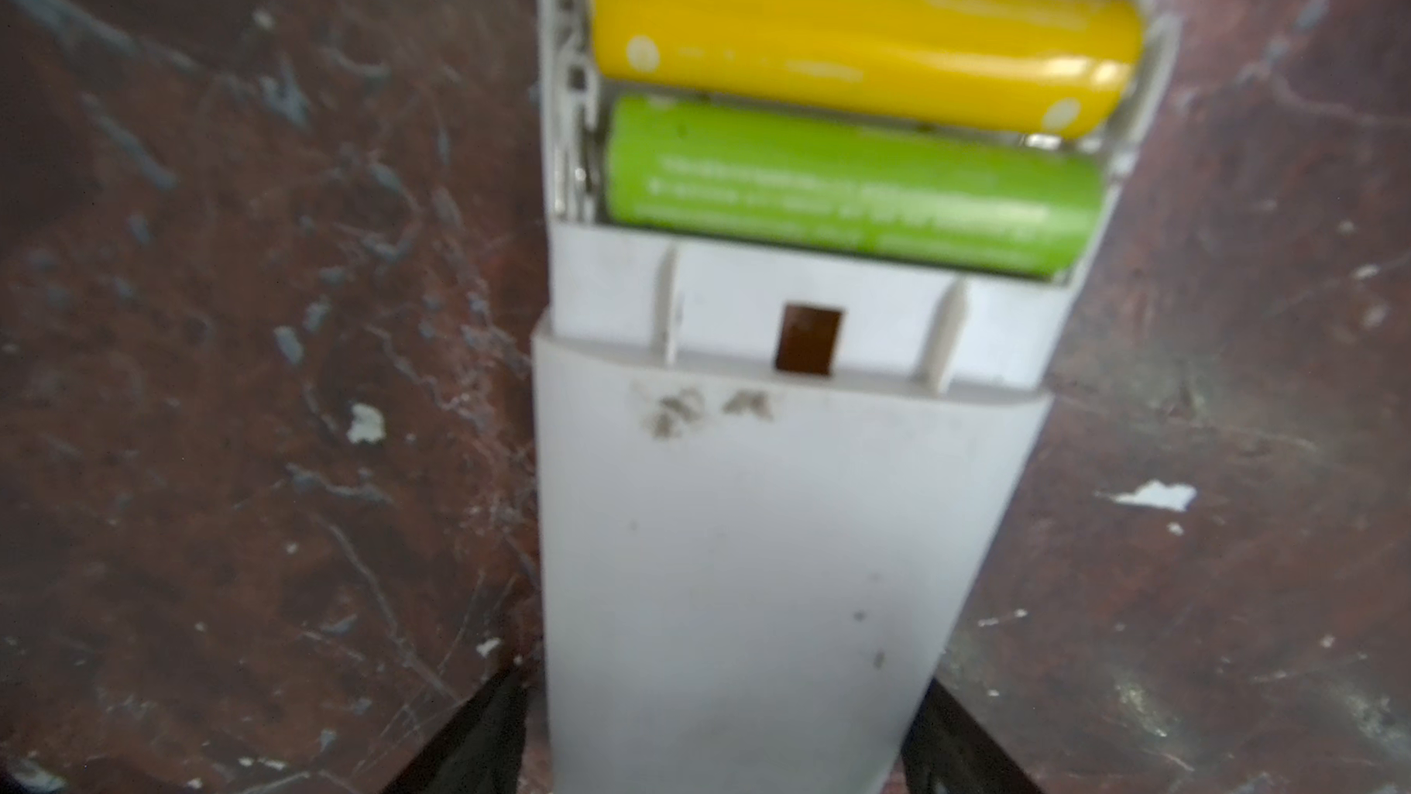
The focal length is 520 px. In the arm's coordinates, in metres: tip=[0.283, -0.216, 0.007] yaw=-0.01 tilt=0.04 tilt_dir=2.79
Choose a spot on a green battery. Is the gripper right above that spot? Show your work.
Green battery: at (737, 172)
Where the gripper would land: (708, 694)
Offset right in the image ≈ 0.003 m
Offset up in the image ≈ 0.085 m
Image right, in the arm's axes = (cos(yaw), sin(yaw)) = (cos(-0.01), sin(-0.01)) = (1.000, -0.010)
Image up, in the arm's axes = (-sin(yaw), cos(yaw)) = (0.010, 1.000)
Move = offset right × image right + offset up × image up = 0.003 × (1.000, -0.010) + 0.085 × (0.010, 1.000) = (0.004, 0.085) m
New position = tip + move = (0.283, -0.216) + (0.004, 0.085) = (0.287, -0.131) m
Distance to move = √(0.004² + 0.085²) = 0.085 m
Lined up (within 0.02 m)? 0.085 ≥ 0.02, so no
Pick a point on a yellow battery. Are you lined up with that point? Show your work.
Yellow battery: at (990, 72)
Where the gripper would land: (708, 694)
Offset right in the image ≈ 0.023 m
Offset up in the image ≈ 0.091 m
Image right, in the arm's axes = (cos(yaw), sin(yaw)) = (cos(-0.01), sin(-0.01)) = (1.000, -0.010)
Image up, in the arm's axes = (-sin(yaw), cos(yaw)) = (0.010, 1.000)
Move = offset right × image right + offset up × image up = 0.023 × (1.000, -0.010) + 0.091 × (0.010, 1.000) = (0.024, 0.091) m
New position = tip + move = (0.283, -0.216) + (0.024, 0.091) = (0.307, -0.125) m
Distance to move = √(0.024² + 0.091²) = 0.094 m
Lined up (within 0.02 m)? 0.094 ≥ 0.02, so no
